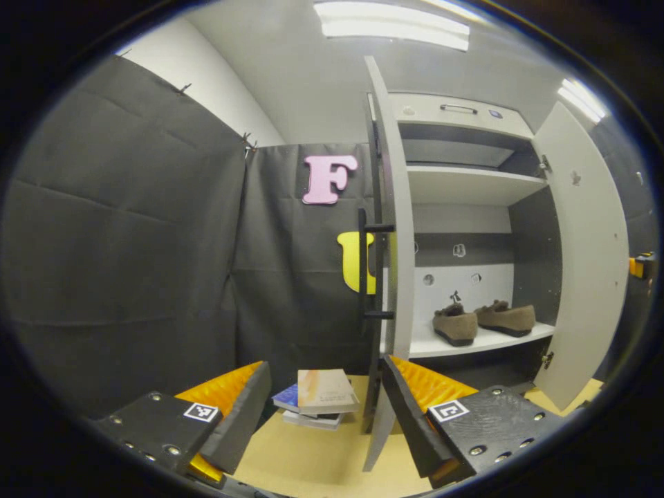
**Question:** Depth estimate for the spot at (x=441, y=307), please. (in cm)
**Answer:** 67.5 centimetres.

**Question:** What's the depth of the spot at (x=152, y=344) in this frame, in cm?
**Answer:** 55.0 centimetres.

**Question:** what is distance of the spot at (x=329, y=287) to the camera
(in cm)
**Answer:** 101.5 centimetres.

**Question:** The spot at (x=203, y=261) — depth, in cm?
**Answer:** 86.0 centimetres.

